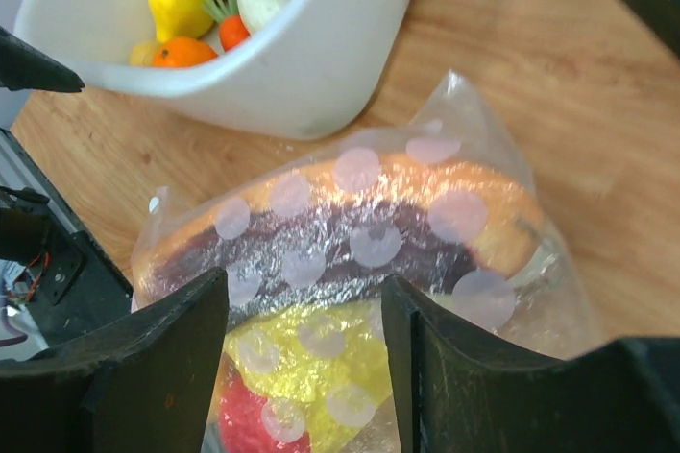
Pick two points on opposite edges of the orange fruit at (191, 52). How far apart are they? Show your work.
Physical size ≈ 5.5 cm
Endpoints: (156, 52), (215, 52)
Size in the image = 215 - 156 = 59 px
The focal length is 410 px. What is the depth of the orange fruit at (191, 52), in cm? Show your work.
Distance = focal length · physical size / size in the image = 410 · 5.5 / 59 = 38.2 cm
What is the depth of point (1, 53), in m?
0.246
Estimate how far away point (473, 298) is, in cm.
18.3
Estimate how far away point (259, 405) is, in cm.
23.4
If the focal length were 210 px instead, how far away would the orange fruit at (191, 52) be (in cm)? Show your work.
Distance = focal length · physical size / size in the image = 210 · 5.5 / 59 = 19.6 cm
